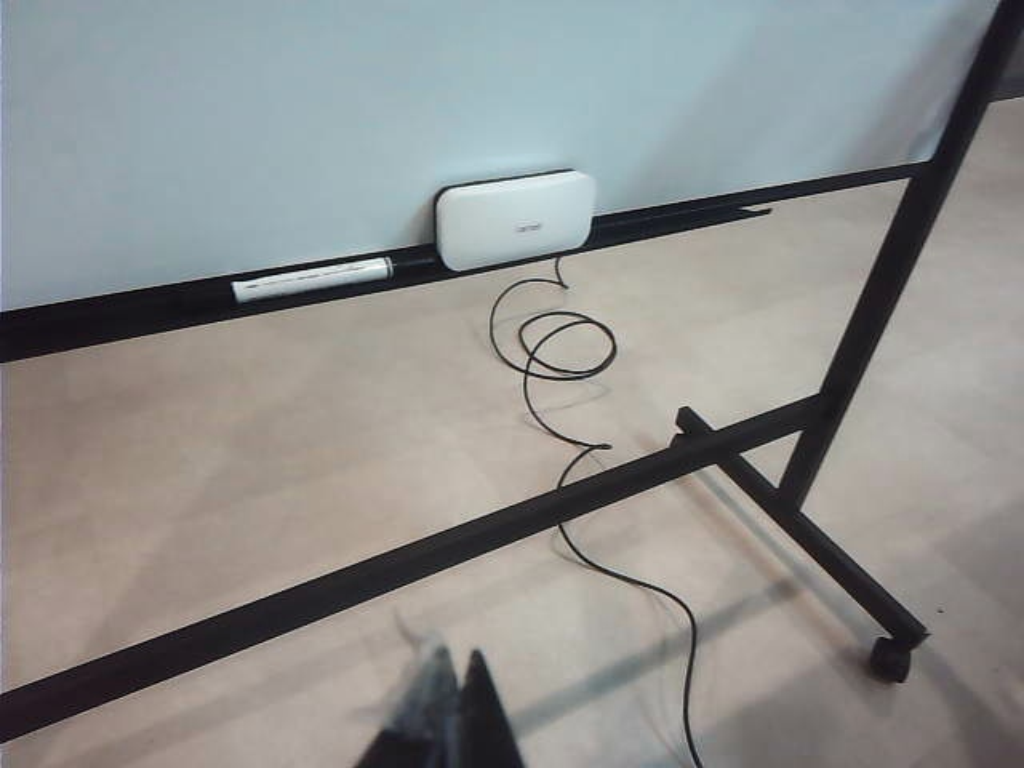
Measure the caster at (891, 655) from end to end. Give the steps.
Real size ≈ 6.0 cm
Edges: (884, 680), (896, 642)
Apparent size = √((896 − 884)² + (680 − 642)²) = 40 px
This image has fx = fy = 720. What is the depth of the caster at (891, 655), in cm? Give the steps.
Depth = focal length × real size / apparent size = 720 × 6.0 / 40 = 108.0 cm
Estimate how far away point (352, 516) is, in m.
1.220
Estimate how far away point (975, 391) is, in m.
1.650
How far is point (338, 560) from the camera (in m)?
1.147
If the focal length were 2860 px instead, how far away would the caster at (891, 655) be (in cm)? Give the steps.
Depth = focal length × real size / apparent size = 2860 × 6.0 / 40 = 429.0 cm
